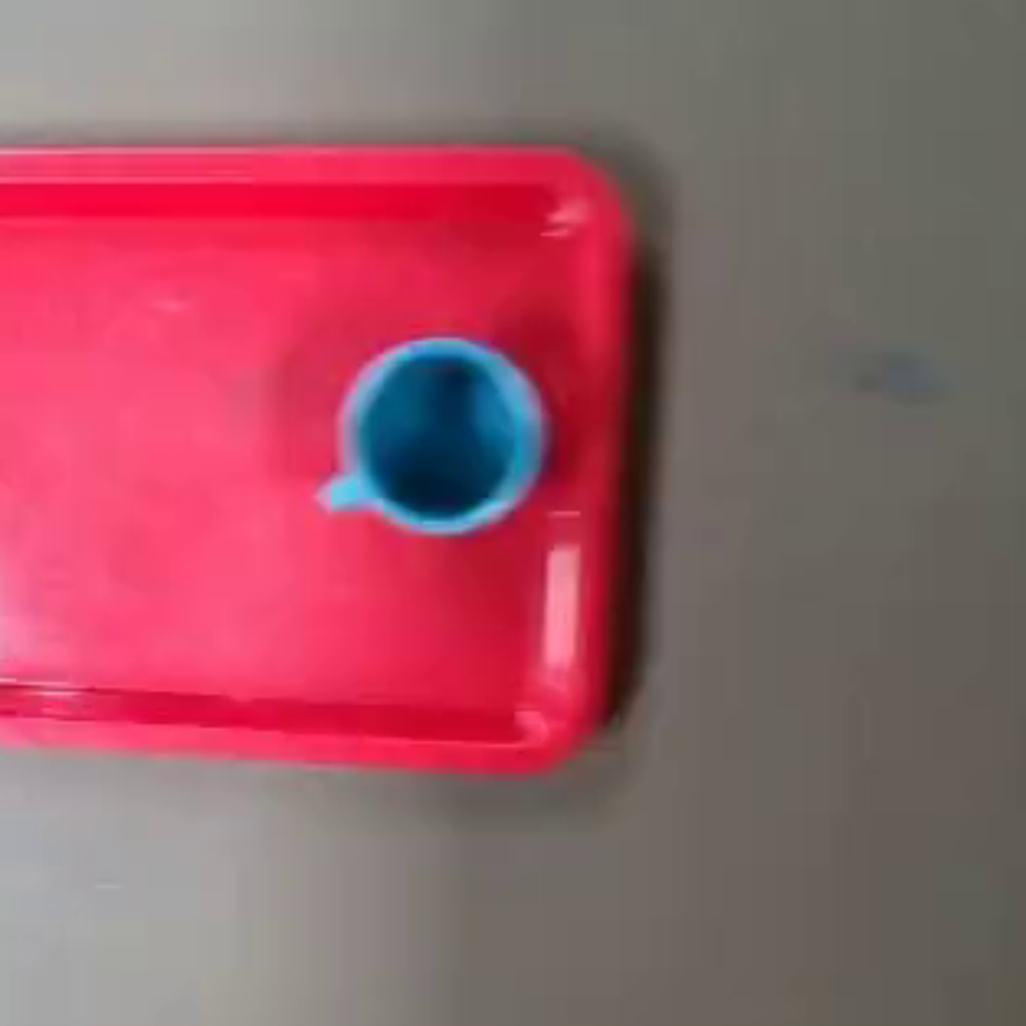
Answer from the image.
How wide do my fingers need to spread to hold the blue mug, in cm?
8.3 cm.
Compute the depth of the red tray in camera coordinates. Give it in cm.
58.3 cm.
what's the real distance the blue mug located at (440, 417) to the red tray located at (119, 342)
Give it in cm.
15.4 cm.
